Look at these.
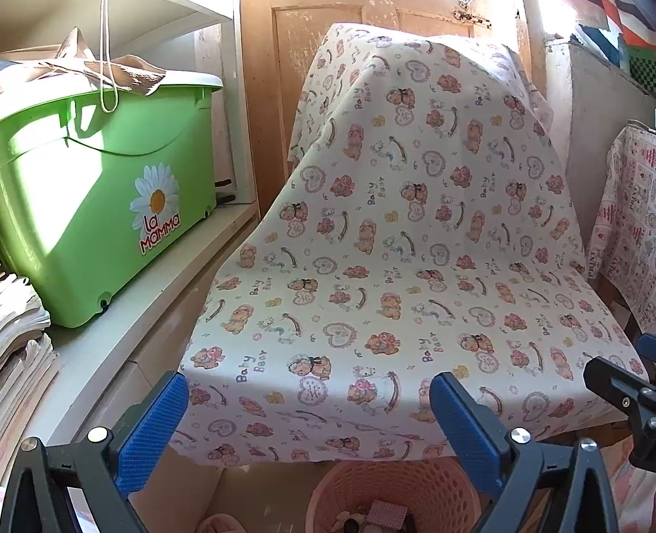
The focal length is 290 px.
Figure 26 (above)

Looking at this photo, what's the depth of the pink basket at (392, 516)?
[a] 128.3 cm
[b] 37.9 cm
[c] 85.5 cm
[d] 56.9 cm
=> b
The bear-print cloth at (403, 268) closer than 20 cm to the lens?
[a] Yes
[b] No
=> b
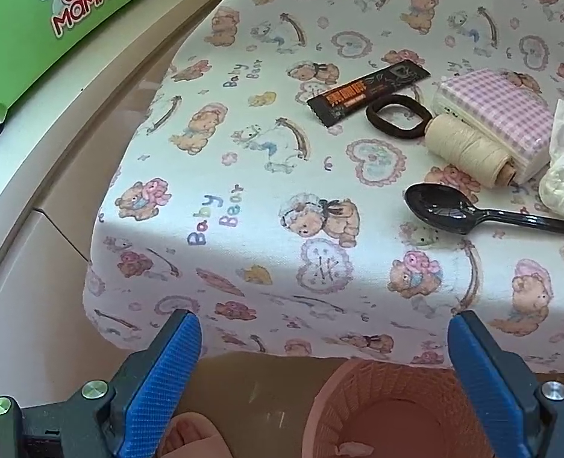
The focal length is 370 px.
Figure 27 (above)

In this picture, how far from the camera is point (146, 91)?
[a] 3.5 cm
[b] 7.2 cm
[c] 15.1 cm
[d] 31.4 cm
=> d
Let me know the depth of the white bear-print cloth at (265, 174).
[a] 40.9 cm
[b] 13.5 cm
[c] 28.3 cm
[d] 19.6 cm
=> d
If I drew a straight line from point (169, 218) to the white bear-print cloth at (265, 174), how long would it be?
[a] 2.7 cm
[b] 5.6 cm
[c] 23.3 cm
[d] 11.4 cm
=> b
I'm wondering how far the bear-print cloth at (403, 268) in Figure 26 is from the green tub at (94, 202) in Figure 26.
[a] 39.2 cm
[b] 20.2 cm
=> a
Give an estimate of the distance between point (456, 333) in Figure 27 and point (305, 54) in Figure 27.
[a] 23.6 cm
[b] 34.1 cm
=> a
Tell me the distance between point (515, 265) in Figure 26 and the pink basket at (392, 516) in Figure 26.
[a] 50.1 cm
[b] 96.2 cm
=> a
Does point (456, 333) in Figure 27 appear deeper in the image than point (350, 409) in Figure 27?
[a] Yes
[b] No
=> b
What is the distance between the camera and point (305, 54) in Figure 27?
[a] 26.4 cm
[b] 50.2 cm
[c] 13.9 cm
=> a
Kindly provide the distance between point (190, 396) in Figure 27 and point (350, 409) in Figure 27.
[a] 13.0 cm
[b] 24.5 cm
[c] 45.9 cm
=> b
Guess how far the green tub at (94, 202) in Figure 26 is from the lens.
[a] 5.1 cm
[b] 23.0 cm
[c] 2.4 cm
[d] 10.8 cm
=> b
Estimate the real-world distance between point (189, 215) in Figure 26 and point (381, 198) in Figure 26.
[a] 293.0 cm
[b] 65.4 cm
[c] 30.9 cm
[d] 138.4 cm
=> c
